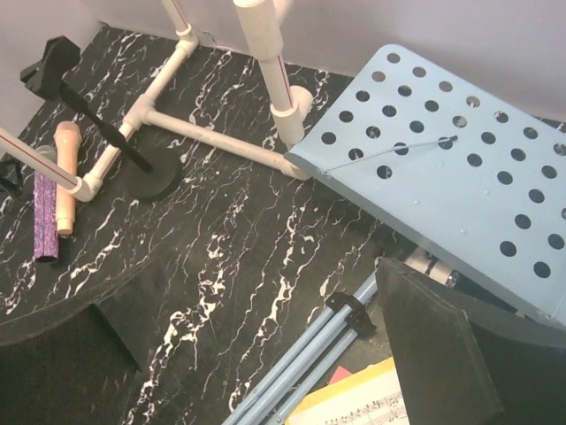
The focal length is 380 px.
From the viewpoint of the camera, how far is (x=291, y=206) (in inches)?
23.86

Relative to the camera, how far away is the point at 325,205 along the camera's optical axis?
0.593 m

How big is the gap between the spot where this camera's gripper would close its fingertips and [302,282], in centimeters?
41.2

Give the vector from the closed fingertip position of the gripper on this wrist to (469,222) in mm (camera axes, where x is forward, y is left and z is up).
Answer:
(320, -231, 8)

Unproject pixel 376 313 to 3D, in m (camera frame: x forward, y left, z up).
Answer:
(0.512, -0.124, -0.135)

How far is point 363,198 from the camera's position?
0.480 metres

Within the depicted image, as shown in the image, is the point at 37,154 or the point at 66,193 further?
the point at 66,193

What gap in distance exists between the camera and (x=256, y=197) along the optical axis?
62.7cm

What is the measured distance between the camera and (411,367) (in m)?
0.115

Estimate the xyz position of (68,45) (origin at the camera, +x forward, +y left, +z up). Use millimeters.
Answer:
(462, 263, 204)

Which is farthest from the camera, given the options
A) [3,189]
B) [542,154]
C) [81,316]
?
[3,189]

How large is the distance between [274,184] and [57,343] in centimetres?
55.9

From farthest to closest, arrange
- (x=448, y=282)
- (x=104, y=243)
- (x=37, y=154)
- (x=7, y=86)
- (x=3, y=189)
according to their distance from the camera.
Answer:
(x=7, y=86)
(x=3, y=189)
(x=104, y=243)
(x=37, y=154)
(x=448, y=282)

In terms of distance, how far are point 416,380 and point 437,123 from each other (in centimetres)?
48.0

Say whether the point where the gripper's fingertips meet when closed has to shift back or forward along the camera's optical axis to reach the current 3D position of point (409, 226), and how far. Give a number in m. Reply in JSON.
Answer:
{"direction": "forward", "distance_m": 0.311}

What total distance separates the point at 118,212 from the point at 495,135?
613 millimetres

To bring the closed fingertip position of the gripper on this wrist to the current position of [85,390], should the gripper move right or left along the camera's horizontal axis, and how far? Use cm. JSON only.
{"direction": "left", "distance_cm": 4.1}

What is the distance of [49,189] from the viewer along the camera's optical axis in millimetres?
694

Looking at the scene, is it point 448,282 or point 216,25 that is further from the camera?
point 216,25

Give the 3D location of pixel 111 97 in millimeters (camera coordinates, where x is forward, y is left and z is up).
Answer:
(806, 364, 243)

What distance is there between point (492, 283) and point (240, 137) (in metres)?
0.455

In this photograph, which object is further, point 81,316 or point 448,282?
point 448,282

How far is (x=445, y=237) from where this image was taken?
456 mm

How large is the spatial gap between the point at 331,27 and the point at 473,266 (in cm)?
42.2

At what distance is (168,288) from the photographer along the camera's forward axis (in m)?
0.596

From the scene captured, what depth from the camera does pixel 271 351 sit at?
0.522 meters
